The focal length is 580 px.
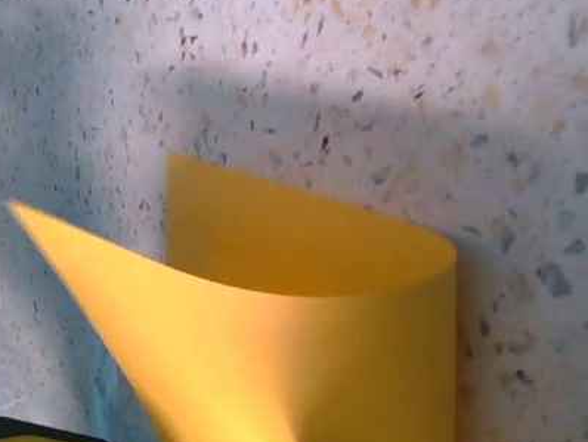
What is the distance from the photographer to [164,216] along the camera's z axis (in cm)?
14.8

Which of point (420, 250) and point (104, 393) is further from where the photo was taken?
point (104, 393)

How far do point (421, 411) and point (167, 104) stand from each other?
93 mm

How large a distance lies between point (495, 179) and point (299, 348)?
3.8 centimetres

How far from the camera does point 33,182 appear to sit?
0.726ft

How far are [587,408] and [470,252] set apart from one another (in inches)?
1.01

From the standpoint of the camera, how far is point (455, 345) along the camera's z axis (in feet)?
0.28

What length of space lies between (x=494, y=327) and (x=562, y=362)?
10 mm

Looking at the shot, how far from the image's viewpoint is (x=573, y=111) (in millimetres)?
70

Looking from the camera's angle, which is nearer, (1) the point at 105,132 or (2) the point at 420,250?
(2) the point at 420,250

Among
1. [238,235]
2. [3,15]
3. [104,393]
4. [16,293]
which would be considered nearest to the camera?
[238,235]

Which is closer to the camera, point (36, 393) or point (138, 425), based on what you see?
point (138, 425)

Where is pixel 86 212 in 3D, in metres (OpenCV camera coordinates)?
(-0.066, -0.003, 0.186)

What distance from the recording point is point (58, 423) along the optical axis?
243mm

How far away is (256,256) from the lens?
120mm

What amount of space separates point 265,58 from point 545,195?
60 mm

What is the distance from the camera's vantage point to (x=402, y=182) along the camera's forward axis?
90 millimetres

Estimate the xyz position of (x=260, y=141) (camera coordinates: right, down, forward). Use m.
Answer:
(-0.006, -0.015, 0.115)

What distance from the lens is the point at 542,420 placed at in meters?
0.08

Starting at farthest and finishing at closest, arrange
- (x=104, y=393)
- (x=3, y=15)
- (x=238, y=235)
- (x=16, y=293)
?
(x=16, y=293) > (x=3, y=15) > (x=104, y=393) > (x=238, y=235)

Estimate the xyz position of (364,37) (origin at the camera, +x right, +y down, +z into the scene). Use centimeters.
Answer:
(1.1, -2.8, 9.3)

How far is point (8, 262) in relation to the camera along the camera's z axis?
26.4cm

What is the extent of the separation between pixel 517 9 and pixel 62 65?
15.0cm
